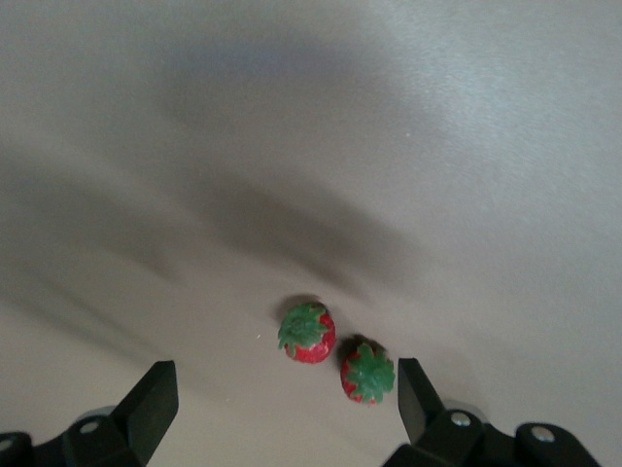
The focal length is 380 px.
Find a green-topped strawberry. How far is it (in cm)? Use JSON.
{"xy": [307, 326], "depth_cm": 20.4}
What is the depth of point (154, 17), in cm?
17.0
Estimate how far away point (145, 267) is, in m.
0.223
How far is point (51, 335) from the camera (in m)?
0.253
